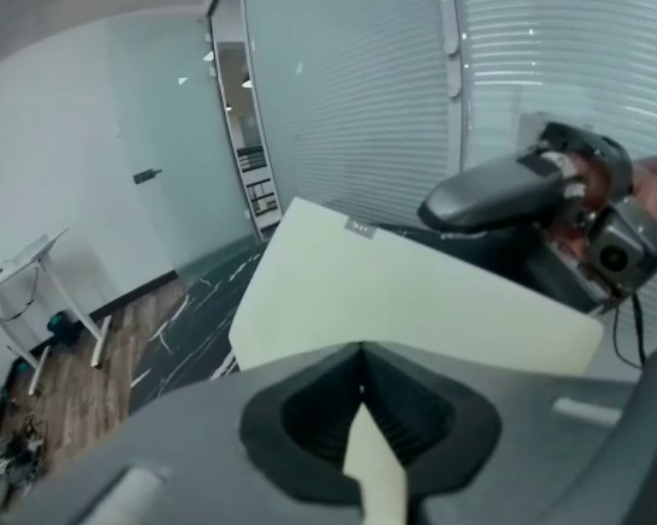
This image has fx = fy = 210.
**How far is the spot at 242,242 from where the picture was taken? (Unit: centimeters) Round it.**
210 cm

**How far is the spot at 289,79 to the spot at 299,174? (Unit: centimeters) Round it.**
43 cm

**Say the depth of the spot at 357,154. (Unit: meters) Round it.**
0.66 m

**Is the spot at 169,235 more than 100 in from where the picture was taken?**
no

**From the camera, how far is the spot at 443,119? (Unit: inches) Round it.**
15 in

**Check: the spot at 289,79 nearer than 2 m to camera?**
yes

